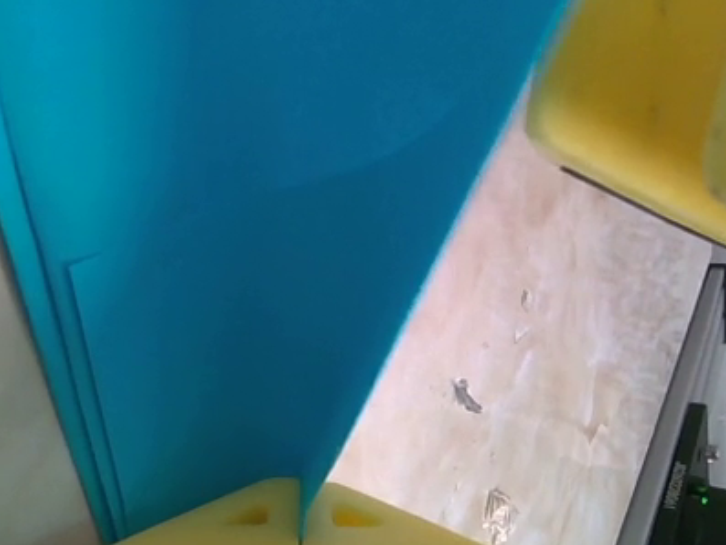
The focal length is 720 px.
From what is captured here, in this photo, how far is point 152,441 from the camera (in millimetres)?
82

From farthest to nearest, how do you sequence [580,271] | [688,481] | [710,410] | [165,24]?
[710,410]
[688,481]
[580,271]
[165,24]

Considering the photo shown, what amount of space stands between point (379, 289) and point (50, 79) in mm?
39

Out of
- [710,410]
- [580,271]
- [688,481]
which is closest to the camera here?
[580,271]

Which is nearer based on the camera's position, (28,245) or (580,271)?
(28,245)

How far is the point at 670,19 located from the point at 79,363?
0.225 feet

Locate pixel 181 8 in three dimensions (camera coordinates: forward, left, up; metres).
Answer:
(0.068, 0.018, 0.026)

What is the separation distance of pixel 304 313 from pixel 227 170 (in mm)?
18

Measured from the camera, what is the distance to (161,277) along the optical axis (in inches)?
3.06

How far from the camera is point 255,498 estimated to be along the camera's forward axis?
84 millimetres

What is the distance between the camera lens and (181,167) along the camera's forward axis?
7.4 cm

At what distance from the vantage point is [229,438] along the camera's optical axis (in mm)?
86

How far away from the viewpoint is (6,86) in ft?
0.212

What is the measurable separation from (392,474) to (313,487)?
0.055 metres

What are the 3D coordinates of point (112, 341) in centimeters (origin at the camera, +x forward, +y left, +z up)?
(7.7, 2.7, -0.8)

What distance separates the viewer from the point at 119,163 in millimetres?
72

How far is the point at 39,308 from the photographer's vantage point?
0.230ft

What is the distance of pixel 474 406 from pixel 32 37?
0.134 m

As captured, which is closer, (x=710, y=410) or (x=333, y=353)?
(x=333, y=353)

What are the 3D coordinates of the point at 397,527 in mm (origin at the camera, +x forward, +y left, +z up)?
(79, -4, -27)

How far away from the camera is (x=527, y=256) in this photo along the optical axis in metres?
0.202

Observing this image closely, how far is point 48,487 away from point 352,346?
35 mm

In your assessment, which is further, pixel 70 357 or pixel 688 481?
pixel 688 481
